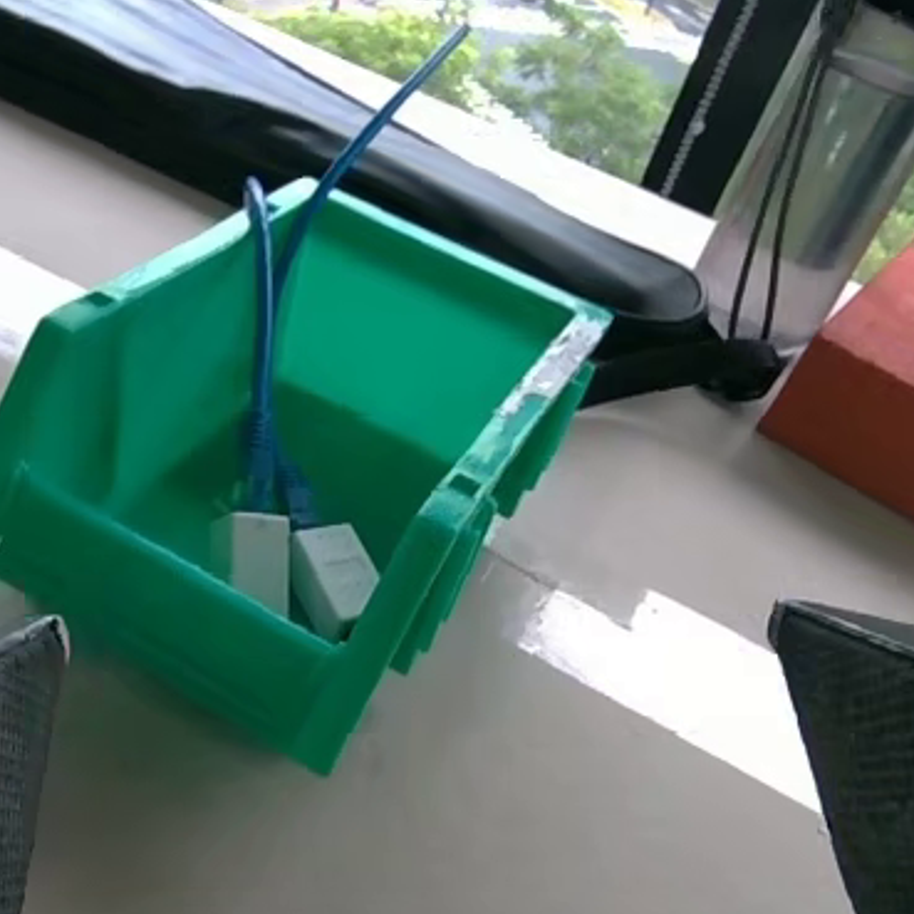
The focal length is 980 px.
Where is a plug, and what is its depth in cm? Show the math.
Pixel: (333, 570)
Edges: (298, 595), (368, 558)
Span in pixels = sqrt((368 - 298)^2 + (595 - 558)^2) = 79 px
Physical span: about 2.3 cm
Depth = focal length * physical span / span in pixels = 980 * 2.3 / 79 = 28.5 cm
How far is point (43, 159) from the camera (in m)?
0.495
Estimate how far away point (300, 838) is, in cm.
23.6
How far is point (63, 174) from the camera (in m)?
0.489
